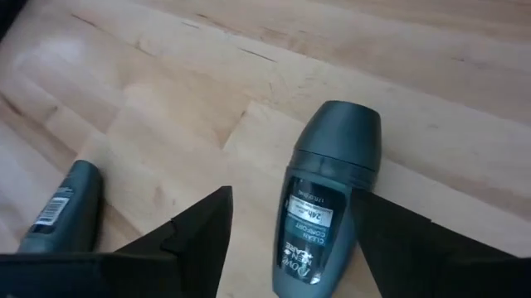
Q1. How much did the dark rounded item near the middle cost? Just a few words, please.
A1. Can't tell from the photo.

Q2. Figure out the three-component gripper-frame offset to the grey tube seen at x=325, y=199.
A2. 1.6 centimeters to the right / 0.7 centimeters down / 1.1 centimeters forward

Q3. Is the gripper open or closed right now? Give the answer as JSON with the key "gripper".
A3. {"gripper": "open"}

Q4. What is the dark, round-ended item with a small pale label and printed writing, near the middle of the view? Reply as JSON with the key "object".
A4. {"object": "deodorant"}

